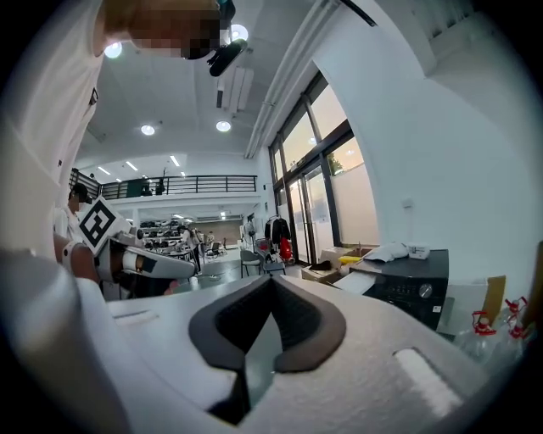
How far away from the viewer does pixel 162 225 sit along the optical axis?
13.555ft

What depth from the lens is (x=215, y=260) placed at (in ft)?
16.93

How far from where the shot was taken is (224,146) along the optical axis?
5.03m

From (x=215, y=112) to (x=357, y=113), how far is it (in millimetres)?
4716

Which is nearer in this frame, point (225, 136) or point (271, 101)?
point (271, 101)

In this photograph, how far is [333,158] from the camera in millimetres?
2154

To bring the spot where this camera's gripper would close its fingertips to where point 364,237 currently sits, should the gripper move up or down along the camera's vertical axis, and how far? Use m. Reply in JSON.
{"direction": "down", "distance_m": 0.308}

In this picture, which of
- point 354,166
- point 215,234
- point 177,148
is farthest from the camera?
point 215,234

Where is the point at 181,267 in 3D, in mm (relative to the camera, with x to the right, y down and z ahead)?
(-125, 75, 152)

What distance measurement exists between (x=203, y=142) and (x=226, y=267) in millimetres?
5088

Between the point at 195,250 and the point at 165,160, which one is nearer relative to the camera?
the point at 195,250

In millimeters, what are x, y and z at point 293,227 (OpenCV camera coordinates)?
(685, 377, 3619)

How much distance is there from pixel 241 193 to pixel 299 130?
128.49 inches

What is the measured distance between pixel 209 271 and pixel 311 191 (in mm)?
3695

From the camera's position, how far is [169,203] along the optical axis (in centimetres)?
423.4

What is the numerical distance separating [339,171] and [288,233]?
2145mm

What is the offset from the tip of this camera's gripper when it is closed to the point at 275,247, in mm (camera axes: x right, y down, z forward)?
(158, 898, 3543)

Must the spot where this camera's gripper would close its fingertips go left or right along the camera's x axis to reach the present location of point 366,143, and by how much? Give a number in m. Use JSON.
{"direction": "right", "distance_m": 1.196}

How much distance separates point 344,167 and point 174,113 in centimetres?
578.5

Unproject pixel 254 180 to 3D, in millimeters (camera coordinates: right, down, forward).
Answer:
(-677, -1539, 5581)

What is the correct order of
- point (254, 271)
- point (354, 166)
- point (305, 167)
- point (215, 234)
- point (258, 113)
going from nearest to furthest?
point (354, 166) → point (305, 167) → point (254, 271) → point (258, 113) → point (215, 234)

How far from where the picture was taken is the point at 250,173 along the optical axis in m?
5.56

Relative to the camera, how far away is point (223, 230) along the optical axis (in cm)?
636.5

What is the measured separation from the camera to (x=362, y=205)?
169.6cm

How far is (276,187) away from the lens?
438.5 centimetres

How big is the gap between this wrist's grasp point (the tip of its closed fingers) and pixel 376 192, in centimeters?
168.4

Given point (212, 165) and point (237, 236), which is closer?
point (212, 165)
